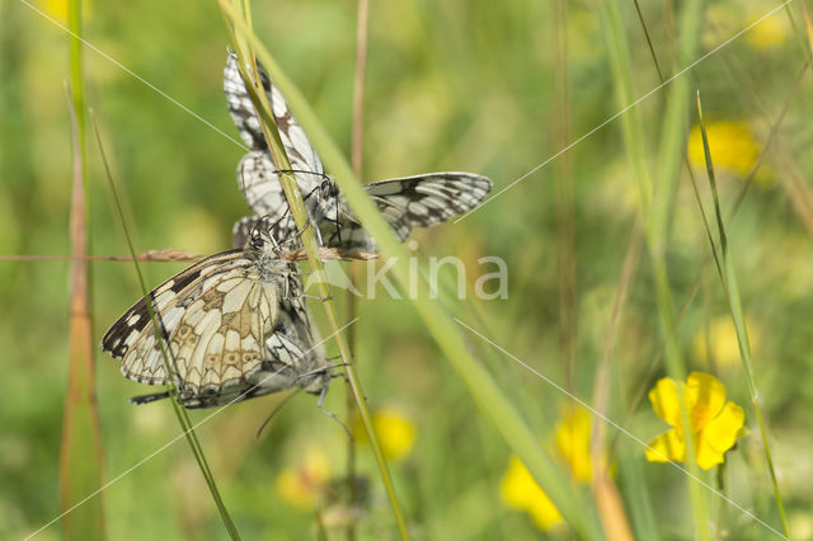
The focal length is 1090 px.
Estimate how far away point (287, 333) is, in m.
0.18
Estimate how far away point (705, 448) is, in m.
0.17
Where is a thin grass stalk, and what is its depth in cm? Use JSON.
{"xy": [433, 313], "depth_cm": 13.3}
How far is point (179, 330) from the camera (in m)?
0.18
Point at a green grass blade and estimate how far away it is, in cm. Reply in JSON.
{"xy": [313, 253], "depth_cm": 15.7}
